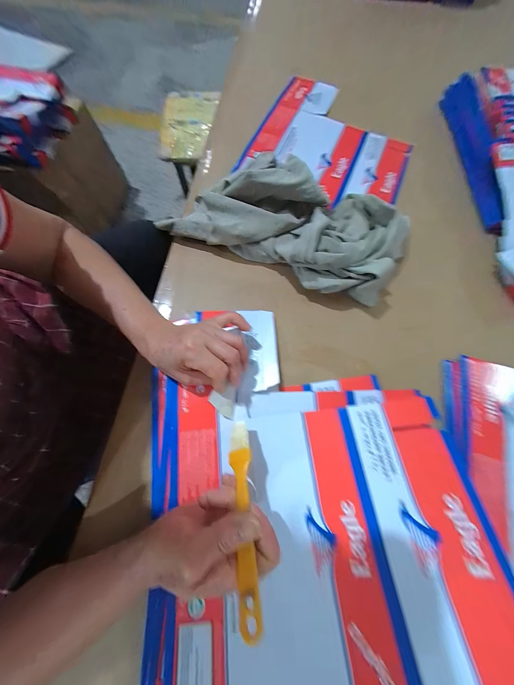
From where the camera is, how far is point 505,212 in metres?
0.343

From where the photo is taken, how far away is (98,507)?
246 millimetres

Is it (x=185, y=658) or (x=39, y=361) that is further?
(x=39, y=361)

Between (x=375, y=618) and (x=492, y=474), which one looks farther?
(x=492, y=474)

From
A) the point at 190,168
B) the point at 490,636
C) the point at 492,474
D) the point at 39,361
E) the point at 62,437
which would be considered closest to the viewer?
the point at 490,636

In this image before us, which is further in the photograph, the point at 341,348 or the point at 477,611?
the point at 341,348

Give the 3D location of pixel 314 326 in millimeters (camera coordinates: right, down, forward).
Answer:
(82, -23, 317)

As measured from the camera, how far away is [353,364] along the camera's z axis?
0.302 metres

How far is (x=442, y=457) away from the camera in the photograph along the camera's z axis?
0.217 metres

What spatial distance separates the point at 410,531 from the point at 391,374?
0.553 ft

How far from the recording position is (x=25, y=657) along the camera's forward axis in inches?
6.57

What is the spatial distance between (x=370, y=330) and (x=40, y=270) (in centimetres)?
45.5

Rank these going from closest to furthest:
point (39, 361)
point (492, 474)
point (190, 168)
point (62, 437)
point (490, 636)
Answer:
point (490, 636) → point (492, 474) → point (39, 361) → point (62, 437) → point (190, 168)

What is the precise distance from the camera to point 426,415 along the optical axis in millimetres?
235

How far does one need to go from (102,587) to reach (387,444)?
0.280 metres

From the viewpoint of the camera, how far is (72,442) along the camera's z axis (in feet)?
1.215

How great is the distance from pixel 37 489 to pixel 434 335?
61.6 centimetres

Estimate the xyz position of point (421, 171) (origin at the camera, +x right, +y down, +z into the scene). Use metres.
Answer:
(0.269, -0.280, 0.361)

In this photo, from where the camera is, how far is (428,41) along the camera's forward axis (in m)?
0.707

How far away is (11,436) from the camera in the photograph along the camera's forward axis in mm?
295

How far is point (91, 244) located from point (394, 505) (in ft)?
1.541

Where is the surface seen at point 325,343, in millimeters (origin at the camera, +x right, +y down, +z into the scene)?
(96, 2, 310)

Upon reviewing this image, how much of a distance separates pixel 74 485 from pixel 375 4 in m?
1.340
